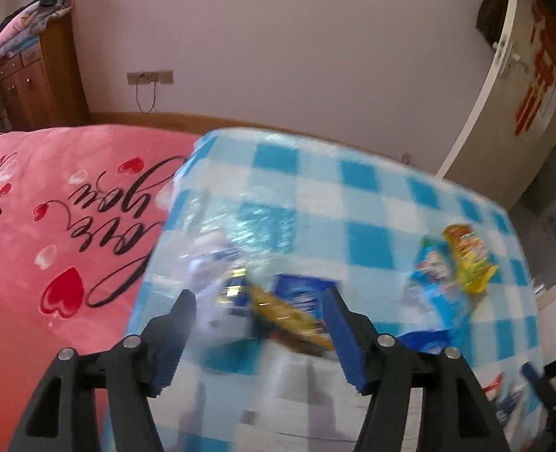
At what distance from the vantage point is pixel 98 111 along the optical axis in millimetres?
1313

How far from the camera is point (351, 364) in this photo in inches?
2.85

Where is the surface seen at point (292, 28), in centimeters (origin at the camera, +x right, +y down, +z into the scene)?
(9.1, -94.4, 88.1)

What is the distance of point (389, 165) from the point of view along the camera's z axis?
0.339 meters

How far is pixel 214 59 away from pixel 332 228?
1.262m

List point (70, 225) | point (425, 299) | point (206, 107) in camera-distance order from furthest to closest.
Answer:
point (206, 107)
point (70, 225)
point (425, 299)

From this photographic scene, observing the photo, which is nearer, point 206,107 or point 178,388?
point 178,388

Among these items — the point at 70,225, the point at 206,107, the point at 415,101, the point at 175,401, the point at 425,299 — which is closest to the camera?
the point at 175,401

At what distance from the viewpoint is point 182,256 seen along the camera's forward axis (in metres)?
0.203

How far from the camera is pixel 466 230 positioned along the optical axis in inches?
9.85

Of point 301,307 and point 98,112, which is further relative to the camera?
point 98,112

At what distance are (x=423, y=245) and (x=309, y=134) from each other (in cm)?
125.9

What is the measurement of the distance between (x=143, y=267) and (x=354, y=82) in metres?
1.247

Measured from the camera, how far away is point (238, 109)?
50.76 inches

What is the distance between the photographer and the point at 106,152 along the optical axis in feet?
1.382

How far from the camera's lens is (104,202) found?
1.141ft

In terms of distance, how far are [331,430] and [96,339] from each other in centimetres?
28.9

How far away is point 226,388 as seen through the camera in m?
0.145

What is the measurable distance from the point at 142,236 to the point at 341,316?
1.071ft

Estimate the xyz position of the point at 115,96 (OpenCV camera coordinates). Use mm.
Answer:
(-1094, -909, 1228)

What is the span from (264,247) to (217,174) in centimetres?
10.7

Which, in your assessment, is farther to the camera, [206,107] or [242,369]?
[206,107]

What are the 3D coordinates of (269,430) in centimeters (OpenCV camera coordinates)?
(-0.2, 14.7, 13.0)
